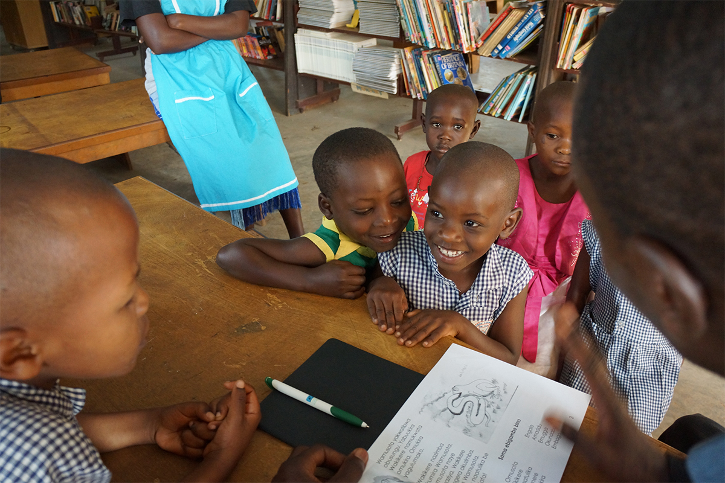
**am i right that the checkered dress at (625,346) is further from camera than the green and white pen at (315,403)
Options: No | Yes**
Yes

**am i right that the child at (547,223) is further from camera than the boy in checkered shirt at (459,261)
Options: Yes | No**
Yes

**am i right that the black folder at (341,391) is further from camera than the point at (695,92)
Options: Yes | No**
Yes

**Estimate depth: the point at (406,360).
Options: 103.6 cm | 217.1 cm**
103.6 cm

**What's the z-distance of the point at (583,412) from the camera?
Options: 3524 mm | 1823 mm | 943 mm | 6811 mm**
943 mm

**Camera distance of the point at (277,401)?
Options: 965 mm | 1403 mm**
965 mm

